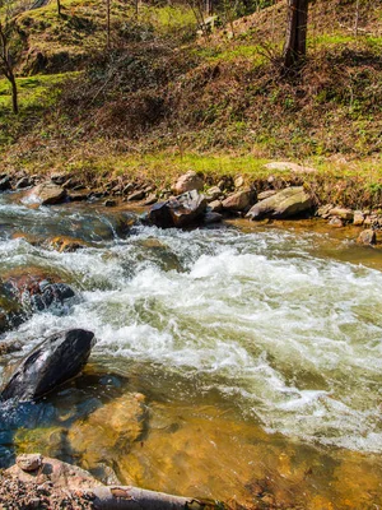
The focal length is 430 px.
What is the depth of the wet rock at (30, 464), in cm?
291.2
